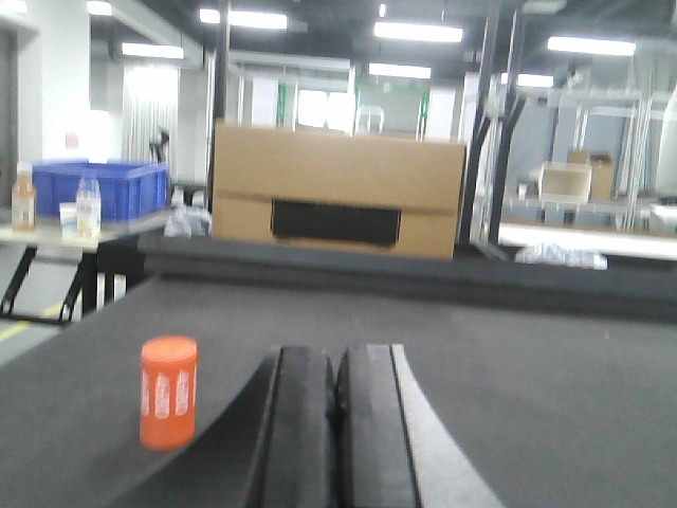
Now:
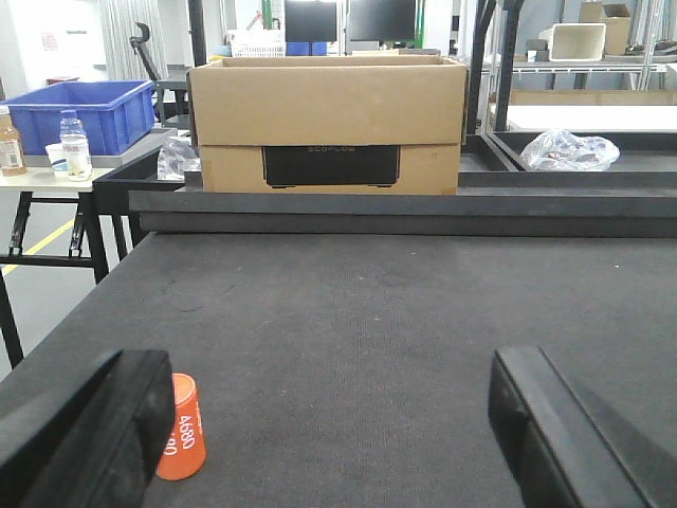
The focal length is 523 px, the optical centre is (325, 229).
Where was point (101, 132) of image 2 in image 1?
[114, 201]
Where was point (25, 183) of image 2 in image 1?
[32, 239]
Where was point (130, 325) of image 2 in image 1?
[126, 337]
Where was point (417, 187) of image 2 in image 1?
[415, 253]
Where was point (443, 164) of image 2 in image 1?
[440, 233]
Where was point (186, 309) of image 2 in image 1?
[183, 330]
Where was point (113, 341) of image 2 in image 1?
[108, 347]
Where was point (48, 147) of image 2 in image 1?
[62, 205]
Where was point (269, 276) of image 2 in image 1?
[267, 314]
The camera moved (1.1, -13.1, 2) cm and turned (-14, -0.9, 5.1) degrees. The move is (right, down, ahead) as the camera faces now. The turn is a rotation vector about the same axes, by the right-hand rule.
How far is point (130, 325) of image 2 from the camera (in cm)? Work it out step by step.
In image 1: (126, 337)
Lens distortion: small
With the camera's turn undone = (126, 337) rotated by (14, 0.9, -5.1) degrees = (144, 224)
Shift in y = 224 - 325 = -101 px
Pixels from centre = 224 - 229 = -5 px
Depth = (focal length * move down - pixels from centre * move ahead) / shift = (523 * (-13.1) - (-5) * 2) / (-101) = (-6851.3 - (-10)) / (-101) = -6841.3 / (-101) = 67.7 cm
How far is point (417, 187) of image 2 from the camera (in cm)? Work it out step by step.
In image 1: (415, 253)
Lens distortion: small
With the camera's turn undone = (415, 253) rotated by (14, 0.9, -5.1) degrees = (422, 115)
Shift in y = 115 - 187 = -72 px
Pixels from centre = 115 - 229 = -114 px
Depth = (focal length * move down - pixels from centre * move ahead) / shift = (523 * (-13.1) - (-114) * 2) / (-72) = (-6851.3 - (-228)) / (-72) = -6623.3 / (-72) = 92.0 cm
